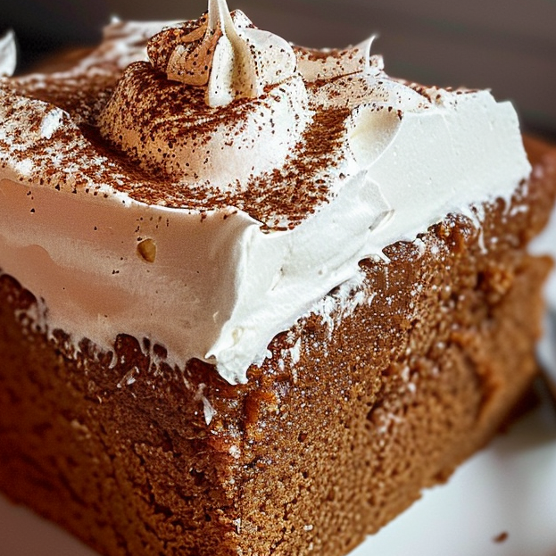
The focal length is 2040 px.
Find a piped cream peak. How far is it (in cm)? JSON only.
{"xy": [230, 57], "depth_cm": 27.0}
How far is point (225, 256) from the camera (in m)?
0.26
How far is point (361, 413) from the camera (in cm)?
28.8
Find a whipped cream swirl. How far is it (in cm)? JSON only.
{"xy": [196, 183], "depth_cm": 26.6}
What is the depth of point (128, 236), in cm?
26.2
